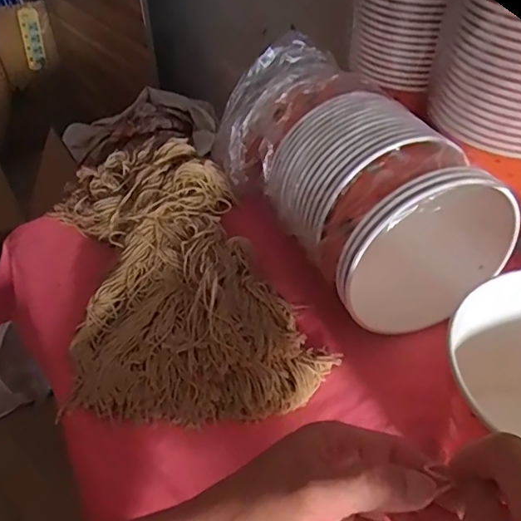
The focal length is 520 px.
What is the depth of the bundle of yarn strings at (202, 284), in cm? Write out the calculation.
Edges: (70, 355), (341, 355)
Real span ≈ 28.3 cm
Span in the image = 341 − 70 = 271 px
Depth = focal length × real span ÷ span in the image = 520 × 28.3 ÷ 271 = 54.3 cm
